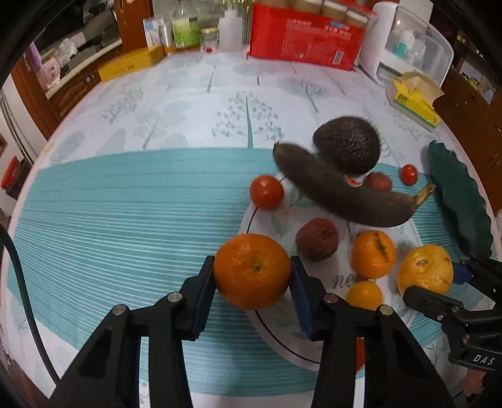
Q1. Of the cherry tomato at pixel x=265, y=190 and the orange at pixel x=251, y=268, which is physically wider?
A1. orange

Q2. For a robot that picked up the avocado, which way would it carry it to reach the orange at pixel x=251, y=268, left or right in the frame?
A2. left

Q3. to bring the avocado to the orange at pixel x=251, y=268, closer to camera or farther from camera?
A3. closer

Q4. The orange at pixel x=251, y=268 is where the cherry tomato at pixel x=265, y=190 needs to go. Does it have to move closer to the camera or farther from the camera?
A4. closer

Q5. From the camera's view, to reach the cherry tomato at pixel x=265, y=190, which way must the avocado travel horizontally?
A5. left

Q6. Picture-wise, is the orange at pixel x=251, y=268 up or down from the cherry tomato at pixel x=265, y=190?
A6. down

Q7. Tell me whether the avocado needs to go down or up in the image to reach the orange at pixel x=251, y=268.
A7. down

